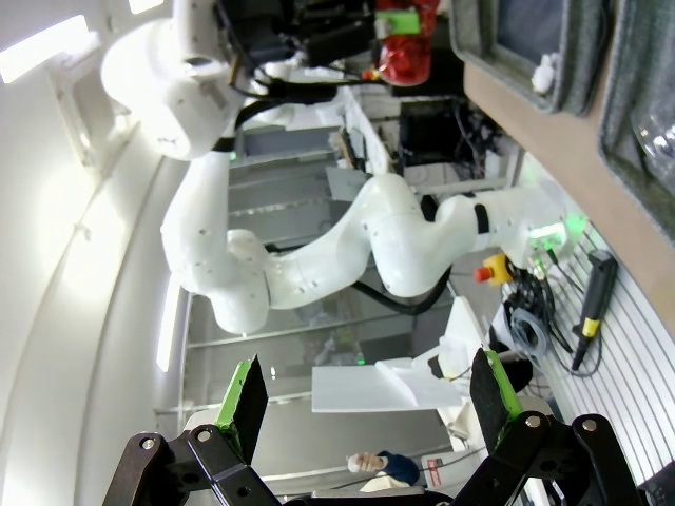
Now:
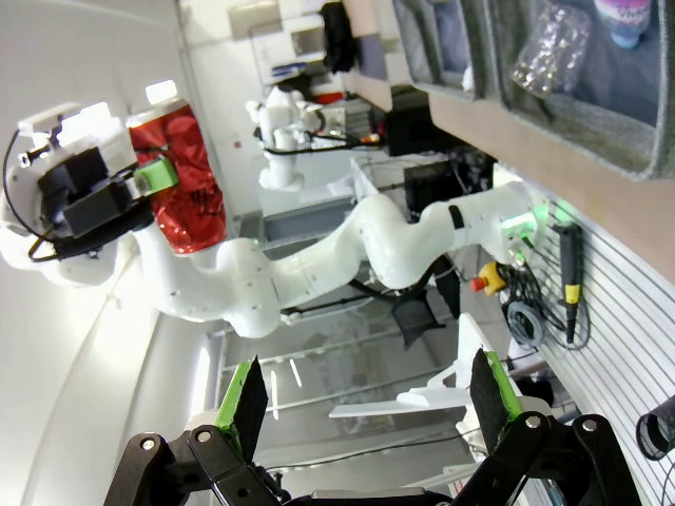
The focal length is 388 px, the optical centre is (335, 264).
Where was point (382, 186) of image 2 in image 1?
[375, 117]
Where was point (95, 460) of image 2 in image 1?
[65, 405]
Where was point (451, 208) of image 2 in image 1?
[478, 207]
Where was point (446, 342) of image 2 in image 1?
hidden
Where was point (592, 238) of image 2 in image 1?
[625, 277]
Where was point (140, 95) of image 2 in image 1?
[122, 5]
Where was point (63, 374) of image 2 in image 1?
[30, 318]
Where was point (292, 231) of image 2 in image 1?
[273, 148]
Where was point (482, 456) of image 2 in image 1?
[458, 439]
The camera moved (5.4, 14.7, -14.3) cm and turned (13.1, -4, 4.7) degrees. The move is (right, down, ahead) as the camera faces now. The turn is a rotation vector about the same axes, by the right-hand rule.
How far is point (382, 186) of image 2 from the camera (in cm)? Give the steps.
Match in image 1: (375, 117)
Lens distortion: too large to triangulate
Estimated depth ≈ 304.1 cm
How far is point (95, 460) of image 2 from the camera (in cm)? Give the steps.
Match in image 1: (65, 405)
Lens distortion: too large to triangulate
Estimated depth ≈ 159.0 cm
